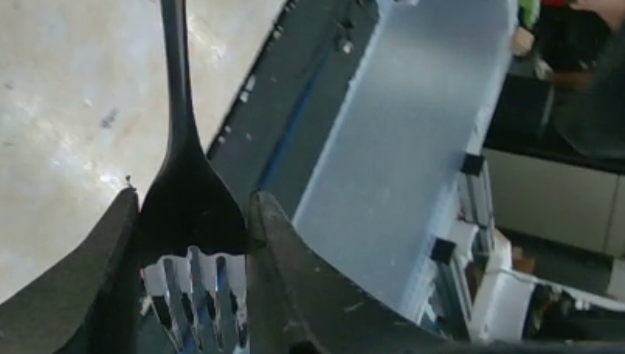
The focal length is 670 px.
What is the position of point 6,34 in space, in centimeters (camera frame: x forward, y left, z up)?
(22.0, 10.8, 5.0)

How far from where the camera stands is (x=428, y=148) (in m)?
0.755

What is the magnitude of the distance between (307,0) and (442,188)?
0.479 meters

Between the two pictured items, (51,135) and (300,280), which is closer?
(300,280)

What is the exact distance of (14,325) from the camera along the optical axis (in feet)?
0.241

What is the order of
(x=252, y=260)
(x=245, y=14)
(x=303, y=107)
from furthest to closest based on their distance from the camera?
(x=303, y=107) > (x=245, y=14) > (x=252, y=260)

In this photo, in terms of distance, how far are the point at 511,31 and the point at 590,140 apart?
0.863m

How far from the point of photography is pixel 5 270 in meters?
0.247

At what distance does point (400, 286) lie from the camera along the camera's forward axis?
30.39 inches

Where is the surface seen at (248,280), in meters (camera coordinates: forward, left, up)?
(0.135, 0.013, -0.020)

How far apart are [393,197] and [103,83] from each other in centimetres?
43.9

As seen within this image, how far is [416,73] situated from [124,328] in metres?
0.581

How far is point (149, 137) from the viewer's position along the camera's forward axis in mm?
310

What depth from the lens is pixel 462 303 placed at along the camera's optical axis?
0.990 metres

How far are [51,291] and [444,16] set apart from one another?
0.652 meters

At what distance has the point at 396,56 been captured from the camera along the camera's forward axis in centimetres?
59.0

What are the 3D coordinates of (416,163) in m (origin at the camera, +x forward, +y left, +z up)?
(0.724, -0.104, 0.015)

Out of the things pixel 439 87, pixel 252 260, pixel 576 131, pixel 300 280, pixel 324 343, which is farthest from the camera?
pixel 439 87

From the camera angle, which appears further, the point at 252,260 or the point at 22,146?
the point at 22,146

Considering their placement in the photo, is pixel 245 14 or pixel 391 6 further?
pixel 391 6

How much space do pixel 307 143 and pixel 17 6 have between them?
0.263 meters

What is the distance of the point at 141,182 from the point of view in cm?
31.3

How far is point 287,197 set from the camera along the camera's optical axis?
45.4 centimetres
